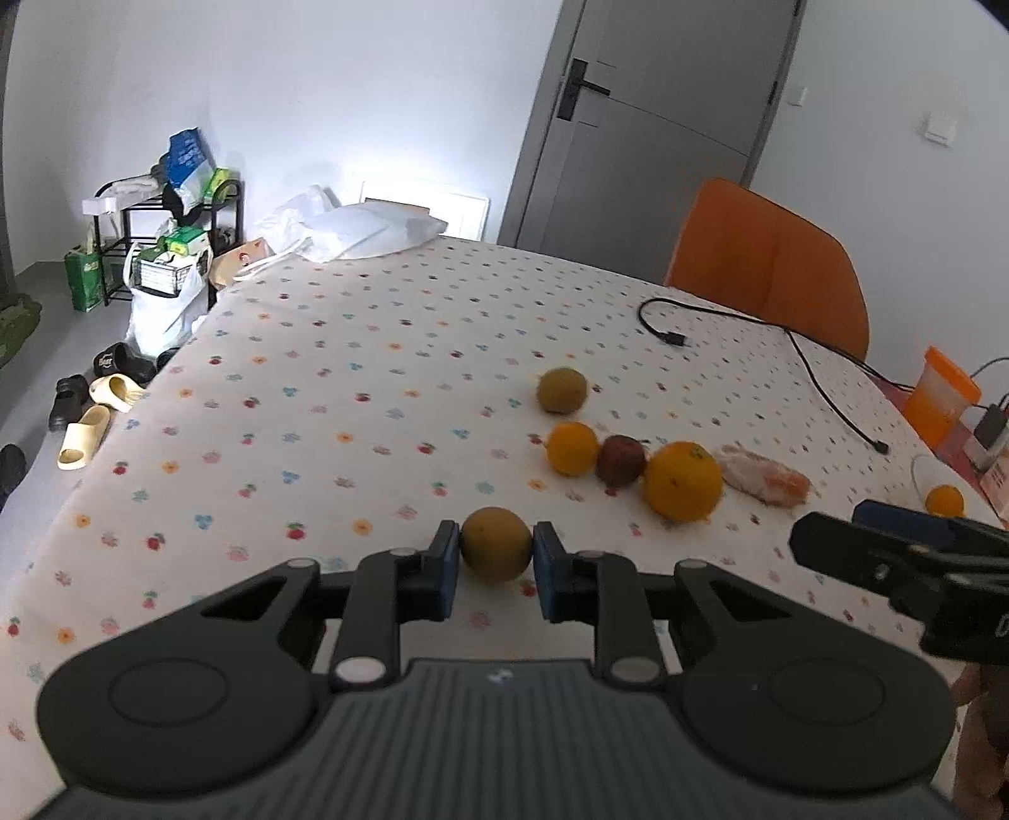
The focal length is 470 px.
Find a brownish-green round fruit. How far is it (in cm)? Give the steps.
Position in the image: (495, 547)
Opposite edges: (496, 507), (496, 582)
Apparent size = 582 - 507 = 75 px
True size: about 2.4 cm
Distance = focal length * true size / apparent size = 470 * 2.4 / 75 = 15.0 cm
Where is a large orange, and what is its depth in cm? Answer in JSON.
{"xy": [681, 474], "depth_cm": 20.2}
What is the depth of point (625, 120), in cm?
137.3
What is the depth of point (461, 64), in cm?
124.3
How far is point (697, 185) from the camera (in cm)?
152.1
